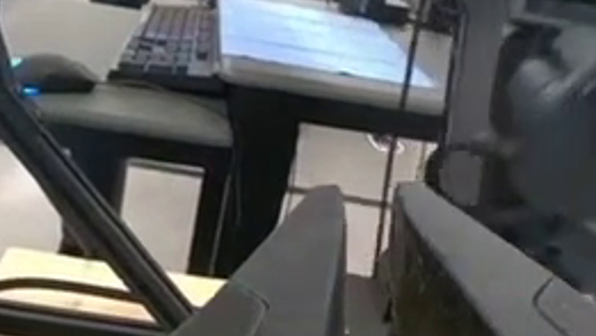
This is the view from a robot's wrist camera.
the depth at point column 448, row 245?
8.5 centimetres.
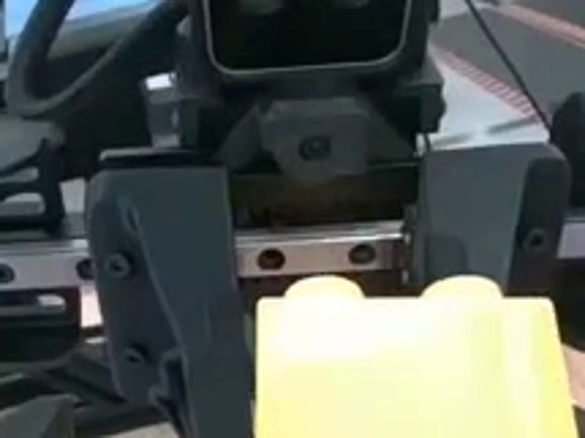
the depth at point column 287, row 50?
19.5 centimetres.
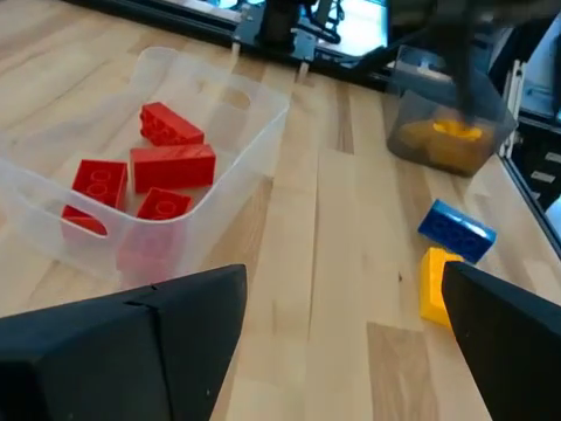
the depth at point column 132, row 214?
30.2 centimetres.
